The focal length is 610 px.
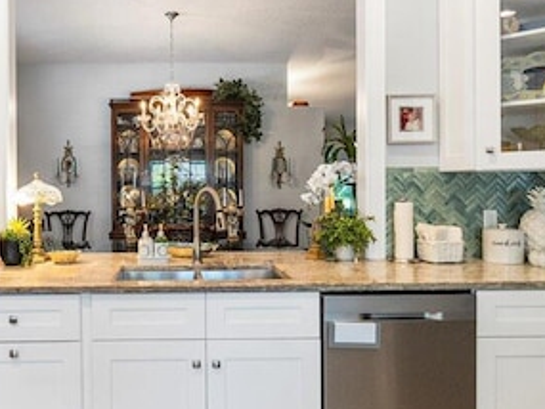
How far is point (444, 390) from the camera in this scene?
2.55m

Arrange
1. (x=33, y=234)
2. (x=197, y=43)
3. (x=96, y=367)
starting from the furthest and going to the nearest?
(x=197, y=43), (x=33, y=234), (x=96, y=367)

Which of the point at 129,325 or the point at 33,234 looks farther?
the point at 33,234

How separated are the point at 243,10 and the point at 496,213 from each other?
2737 millimetres

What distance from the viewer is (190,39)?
583cm

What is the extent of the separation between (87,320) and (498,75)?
2.10m

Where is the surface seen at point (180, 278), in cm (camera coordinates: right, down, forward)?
(-46, 36, 292)

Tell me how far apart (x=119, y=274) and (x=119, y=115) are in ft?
13.7

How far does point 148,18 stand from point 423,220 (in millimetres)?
3086

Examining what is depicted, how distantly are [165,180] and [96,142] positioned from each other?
38.4 inches

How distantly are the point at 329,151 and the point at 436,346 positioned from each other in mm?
4272

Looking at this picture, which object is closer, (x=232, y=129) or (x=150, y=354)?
(x=150, y=354)

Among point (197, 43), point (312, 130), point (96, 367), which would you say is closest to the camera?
point (96, 367)

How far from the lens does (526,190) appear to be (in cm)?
333

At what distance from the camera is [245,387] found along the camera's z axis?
2.44 m

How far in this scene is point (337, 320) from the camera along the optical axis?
97.7 inches

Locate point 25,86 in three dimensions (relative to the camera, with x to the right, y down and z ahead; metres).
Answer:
(-2.85, -1.36, 6.61)

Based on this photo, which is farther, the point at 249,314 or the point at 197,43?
the point at 197,43

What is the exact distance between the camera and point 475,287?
2.57 metres

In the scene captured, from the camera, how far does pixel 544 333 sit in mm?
2629

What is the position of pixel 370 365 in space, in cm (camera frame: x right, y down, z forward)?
(37, 64, 250)

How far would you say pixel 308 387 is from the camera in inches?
97.7

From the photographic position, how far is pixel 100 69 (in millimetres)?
6735
